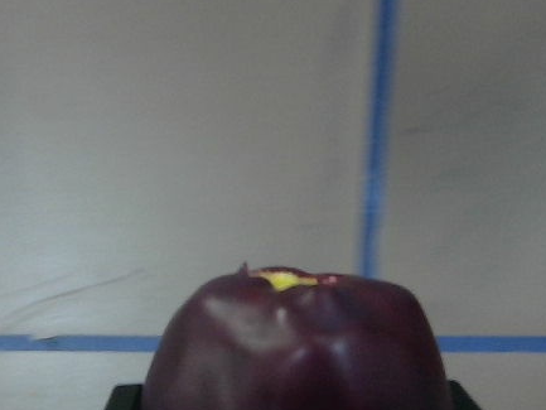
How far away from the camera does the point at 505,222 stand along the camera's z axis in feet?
1.025

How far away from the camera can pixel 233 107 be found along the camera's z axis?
11.68 inches

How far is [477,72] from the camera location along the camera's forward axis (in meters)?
0.296

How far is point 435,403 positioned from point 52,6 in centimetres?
25.4

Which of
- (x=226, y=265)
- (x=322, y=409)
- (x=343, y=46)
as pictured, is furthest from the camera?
(x=226, y=265)

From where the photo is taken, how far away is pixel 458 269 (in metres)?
0.317

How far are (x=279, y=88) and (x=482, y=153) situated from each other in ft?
0.356

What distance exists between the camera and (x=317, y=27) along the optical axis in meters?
0.289

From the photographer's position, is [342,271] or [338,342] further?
[342,271]

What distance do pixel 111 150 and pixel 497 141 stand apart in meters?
0.197

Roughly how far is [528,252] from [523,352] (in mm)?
56

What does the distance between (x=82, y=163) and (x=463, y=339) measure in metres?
0.225

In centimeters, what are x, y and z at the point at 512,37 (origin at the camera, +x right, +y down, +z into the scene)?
(11.7, -8.2, 29.3)

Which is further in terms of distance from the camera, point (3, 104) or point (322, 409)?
point (3, 104)

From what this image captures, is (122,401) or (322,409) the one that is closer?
(322,409)

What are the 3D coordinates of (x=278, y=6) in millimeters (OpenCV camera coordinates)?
(2, -97, 287)

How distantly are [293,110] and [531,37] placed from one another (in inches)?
4.77

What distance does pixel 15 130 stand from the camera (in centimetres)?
29.7

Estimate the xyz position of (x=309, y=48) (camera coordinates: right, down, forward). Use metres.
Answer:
(0.018, -0.078, 0.291)

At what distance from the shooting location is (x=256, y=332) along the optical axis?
12.2cm

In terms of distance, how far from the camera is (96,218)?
0.308 meters

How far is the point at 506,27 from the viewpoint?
0.291 meters

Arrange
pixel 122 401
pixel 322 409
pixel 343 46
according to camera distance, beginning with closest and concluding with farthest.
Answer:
1. pixel 322 409
2. pixel 122 401
3. pixel 343 46
